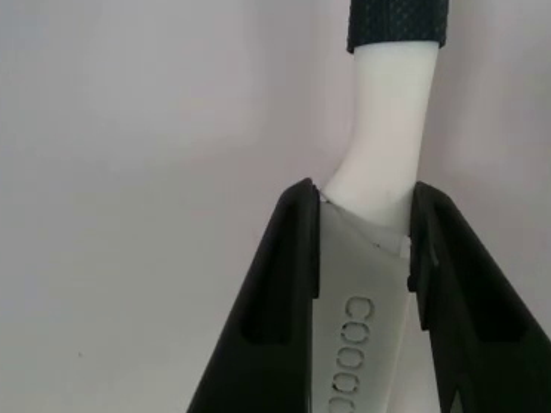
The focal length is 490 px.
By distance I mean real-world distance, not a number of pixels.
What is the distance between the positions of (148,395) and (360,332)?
3.30 inches

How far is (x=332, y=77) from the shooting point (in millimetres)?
160

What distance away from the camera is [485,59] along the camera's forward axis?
0.504 ft

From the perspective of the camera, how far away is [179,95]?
6.57 inches

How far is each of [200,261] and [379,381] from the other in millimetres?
71

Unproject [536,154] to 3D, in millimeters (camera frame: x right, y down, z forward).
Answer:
(87, -17, 152)

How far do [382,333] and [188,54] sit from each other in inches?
4.33

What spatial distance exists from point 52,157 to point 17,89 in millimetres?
26

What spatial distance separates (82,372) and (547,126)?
0.177 metres

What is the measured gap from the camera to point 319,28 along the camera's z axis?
6.32 inches

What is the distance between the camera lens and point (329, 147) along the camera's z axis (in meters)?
0.160

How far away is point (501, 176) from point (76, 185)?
5.62 inches

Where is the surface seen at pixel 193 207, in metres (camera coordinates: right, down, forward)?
(-0.027, 0.001, 0.167)

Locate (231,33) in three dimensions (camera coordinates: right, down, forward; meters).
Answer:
(-0.014, -0.058, 0.164)

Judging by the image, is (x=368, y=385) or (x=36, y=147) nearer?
(x=368, y=385)

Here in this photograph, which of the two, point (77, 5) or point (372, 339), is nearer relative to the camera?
point (372, 339)

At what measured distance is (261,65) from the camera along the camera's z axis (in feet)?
0.536

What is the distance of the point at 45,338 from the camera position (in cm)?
17.4

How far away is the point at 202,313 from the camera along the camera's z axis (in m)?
0.167

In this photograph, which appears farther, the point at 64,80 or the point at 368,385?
the point at 64,80

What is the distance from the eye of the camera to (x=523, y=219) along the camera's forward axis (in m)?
0.152
